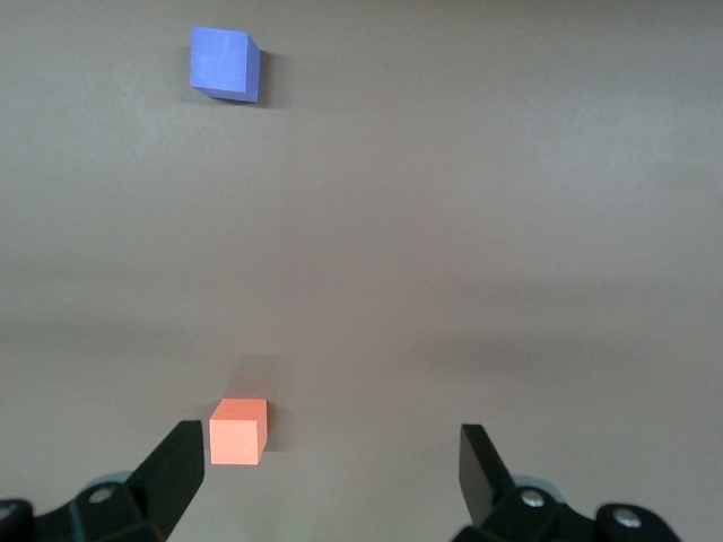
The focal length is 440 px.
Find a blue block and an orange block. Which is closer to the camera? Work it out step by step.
Blue block: at (224, 55), depth: about 46.1 cm
Orange block: at (237, 426), depth: about 55.0 cm
Comparison: 46.1 < 55.0
Closer: blue block
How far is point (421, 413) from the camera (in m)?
0.61
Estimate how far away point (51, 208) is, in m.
0.55
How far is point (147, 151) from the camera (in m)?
0.53
